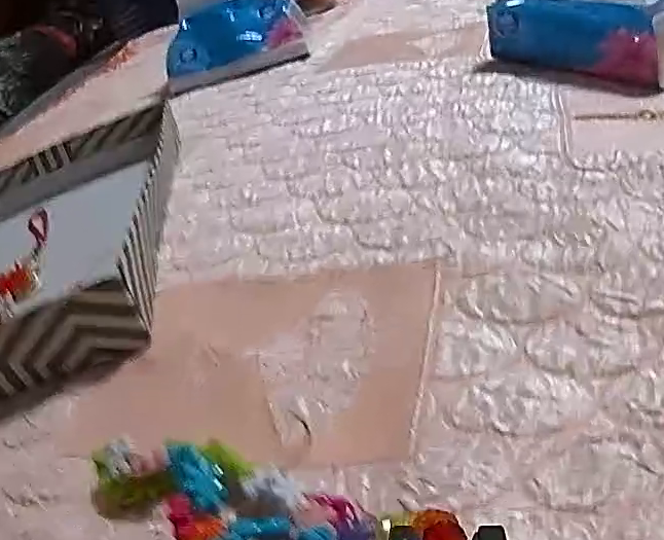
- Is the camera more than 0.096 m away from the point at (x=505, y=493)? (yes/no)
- Yes
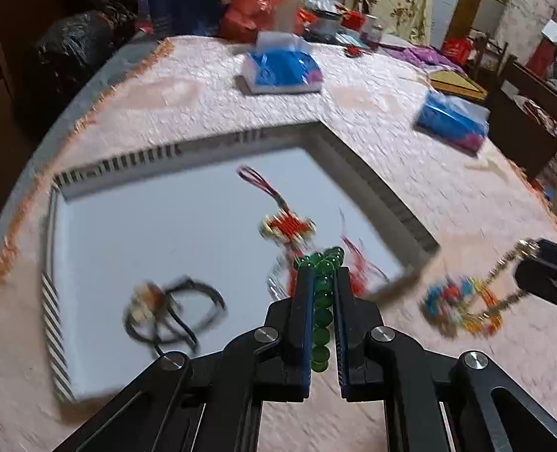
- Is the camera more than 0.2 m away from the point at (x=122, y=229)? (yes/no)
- Yes
